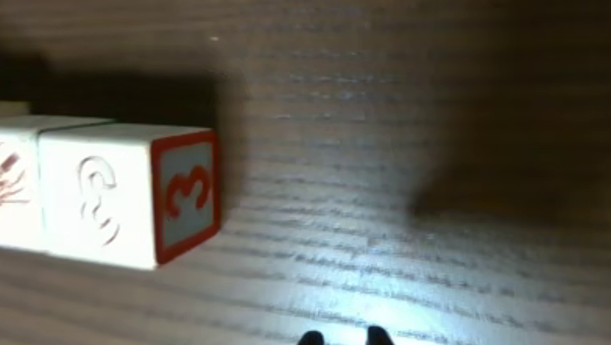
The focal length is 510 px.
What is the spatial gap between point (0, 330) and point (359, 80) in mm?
150

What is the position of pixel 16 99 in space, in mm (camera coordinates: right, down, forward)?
(-86, -22, 155)

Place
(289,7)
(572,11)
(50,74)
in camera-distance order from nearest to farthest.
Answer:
(572,11) < (289,7) < (50,74)

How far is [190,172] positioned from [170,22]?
0.041 m

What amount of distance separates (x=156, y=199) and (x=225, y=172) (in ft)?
0.090

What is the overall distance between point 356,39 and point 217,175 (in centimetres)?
5.0

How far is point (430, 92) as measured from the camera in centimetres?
11.5

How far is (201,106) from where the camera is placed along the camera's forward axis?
5.30 inches

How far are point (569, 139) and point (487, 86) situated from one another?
0.83 inches

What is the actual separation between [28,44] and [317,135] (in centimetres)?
9.0

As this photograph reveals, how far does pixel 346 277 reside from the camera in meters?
0.129

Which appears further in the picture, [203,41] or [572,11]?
[203,41]

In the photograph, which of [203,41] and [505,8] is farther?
[203,41]

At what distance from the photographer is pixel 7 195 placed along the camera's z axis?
0.121 metres

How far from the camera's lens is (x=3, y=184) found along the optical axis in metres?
0.121

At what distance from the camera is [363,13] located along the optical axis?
0.383 ft

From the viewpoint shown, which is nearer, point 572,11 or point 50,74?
point 572,11

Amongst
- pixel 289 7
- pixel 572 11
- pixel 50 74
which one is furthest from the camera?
pixel 50 74

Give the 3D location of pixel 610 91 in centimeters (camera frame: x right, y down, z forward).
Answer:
(6.4, -1.7, 10.2)

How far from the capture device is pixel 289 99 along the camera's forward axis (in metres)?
0.126

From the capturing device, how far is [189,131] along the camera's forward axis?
125 millimetres

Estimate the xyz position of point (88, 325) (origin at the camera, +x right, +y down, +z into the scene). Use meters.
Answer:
(-0.069, 0.048, 0.162)

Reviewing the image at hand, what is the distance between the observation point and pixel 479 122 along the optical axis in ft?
0.368
